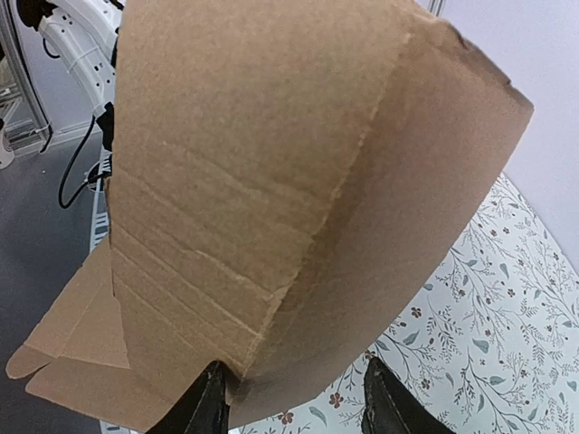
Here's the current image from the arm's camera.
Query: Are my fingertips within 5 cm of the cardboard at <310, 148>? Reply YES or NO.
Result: NO
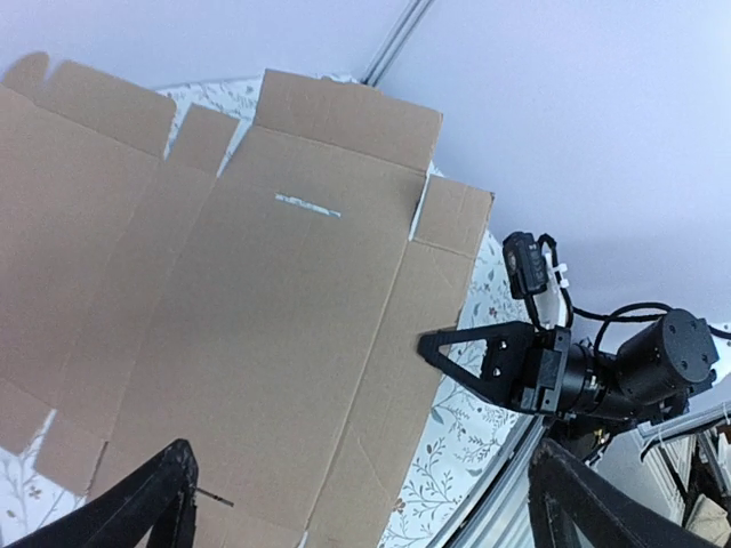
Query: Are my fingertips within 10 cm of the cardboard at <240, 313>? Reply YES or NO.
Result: NO
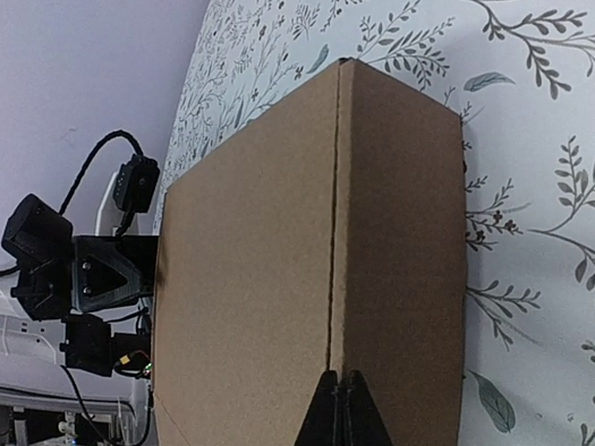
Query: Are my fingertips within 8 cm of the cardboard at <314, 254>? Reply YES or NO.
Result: YES
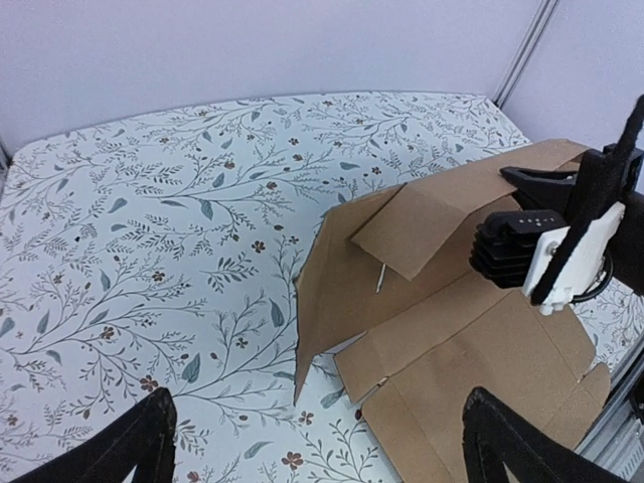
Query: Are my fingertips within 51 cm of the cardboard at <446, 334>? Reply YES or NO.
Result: YES
